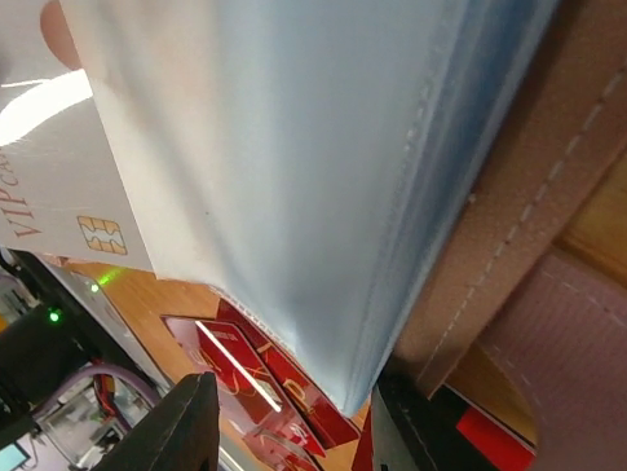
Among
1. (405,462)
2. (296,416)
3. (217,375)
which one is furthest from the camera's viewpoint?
(217,375)

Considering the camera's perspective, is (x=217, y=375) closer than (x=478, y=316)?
No

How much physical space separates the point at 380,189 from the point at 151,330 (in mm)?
221

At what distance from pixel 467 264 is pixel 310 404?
3.83 inches

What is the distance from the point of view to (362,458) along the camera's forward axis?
146 mm

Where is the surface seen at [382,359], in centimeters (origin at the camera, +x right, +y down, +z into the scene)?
(1.2, 2.1, 8.7)

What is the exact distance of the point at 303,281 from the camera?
0.283 feet

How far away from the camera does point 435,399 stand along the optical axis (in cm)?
9.2

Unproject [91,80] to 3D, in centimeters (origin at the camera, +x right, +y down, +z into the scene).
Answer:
(-3.4, -2.4, 7.6)

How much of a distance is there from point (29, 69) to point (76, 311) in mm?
347

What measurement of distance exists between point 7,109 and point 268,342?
8.6 cm

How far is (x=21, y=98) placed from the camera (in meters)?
0.082

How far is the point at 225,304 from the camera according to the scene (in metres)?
0.146

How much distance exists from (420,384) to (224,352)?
105 mm

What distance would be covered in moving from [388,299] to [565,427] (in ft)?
0.089

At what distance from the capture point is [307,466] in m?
0.200

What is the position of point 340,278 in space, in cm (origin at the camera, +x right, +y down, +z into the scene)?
(0.4, 0.7, 8.0)

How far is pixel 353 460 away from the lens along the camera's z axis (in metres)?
0.153

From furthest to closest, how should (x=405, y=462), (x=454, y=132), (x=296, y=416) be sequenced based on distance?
(x=296, y=416), (x=405, y=462), (x=454, y=132)

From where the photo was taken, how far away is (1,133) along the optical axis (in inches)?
3.56

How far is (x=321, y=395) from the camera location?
0.445 feet

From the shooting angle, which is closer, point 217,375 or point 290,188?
point 290,188

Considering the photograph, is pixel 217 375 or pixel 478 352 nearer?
pixel 478 352
